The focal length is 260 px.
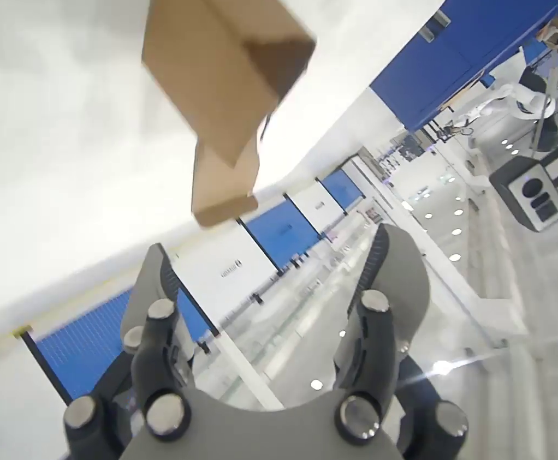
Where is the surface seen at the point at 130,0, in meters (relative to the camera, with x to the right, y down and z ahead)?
(-0.090, -0.142, 0.151)

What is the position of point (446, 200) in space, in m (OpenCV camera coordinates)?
(4.221, -0.718, 6.801)

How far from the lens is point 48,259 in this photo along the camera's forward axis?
1.038 ft

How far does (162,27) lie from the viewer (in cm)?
15.9

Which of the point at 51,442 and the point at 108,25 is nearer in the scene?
the point at 108,25

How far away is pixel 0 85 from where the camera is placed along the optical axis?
0.438 feet

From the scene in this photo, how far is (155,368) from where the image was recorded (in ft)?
0.222

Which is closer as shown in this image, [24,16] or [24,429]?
[24,16]

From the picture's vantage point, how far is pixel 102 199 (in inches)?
11.85

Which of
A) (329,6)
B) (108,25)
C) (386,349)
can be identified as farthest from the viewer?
(329,6)

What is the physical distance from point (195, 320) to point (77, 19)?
363.0 centimetres

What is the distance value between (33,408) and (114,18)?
317.2 centimetres

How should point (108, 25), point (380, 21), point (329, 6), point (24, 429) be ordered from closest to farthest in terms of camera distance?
point (108, 25) → point (329, 6) → point (380, 21) → point (24, 429)

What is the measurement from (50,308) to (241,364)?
2335 mm

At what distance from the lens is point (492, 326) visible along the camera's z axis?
4.356 metres

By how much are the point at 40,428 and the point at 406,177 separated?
7696 mm

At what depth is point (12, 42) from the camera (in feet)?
0.400

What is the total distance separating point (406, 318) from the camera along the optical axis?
84mm

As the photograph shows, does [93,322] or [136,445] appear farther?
[93,322]

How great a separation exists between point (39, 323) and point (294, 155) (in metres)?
3.133

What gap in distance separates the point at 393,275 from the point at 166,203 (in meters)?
0.420

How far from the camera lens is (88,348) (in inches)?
97.14

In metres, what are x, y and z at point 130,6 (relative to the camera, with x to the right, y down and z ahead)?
(-0.092, -0.140, 0.154)
